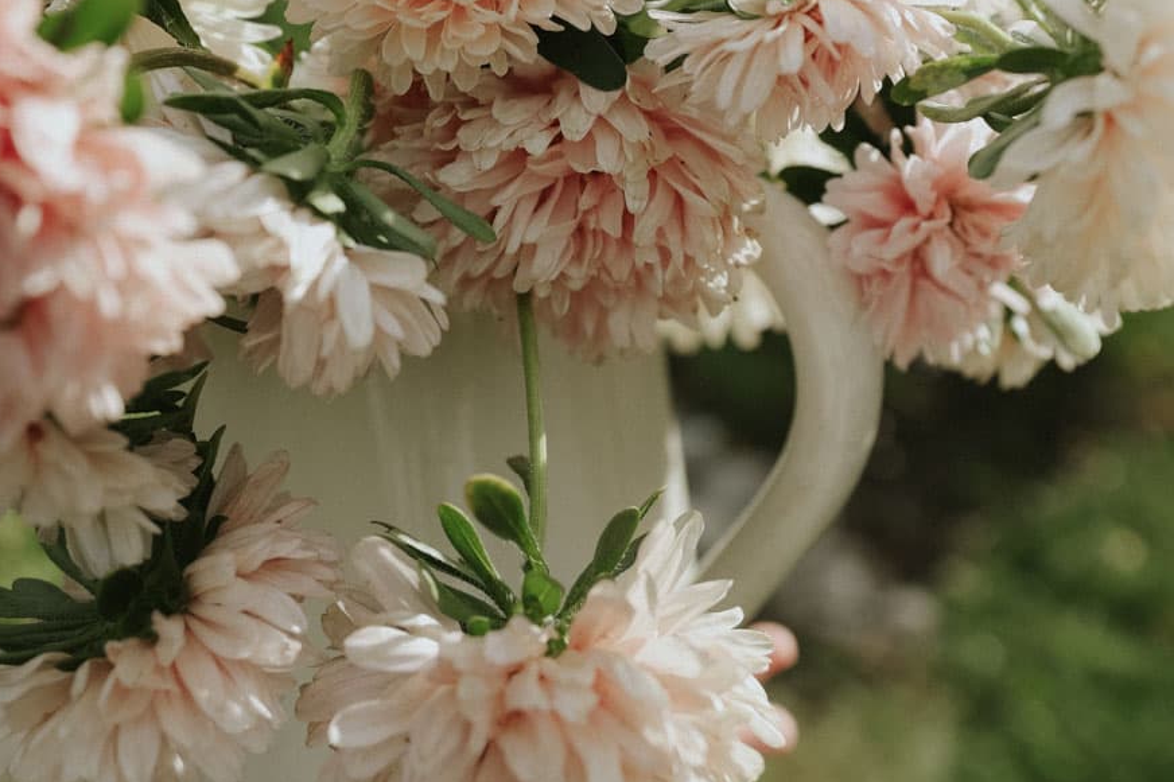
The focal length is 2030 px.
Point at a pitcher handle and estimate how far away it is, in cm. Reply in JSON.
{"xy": [815, 411], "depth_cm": 44.3}
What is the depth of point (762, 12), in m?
0.36
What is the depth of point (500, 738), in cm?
32.2
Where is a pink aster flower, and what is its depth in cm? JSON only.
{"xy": [533, 719], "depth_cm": 32.2}
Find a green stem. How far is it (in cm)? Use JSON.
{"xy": [533, 417], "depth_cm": 36.5}
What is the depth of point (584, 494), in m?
0.46
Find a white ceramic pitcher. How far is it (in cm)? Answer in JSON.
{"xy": [586, 486], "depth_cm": 45.8}
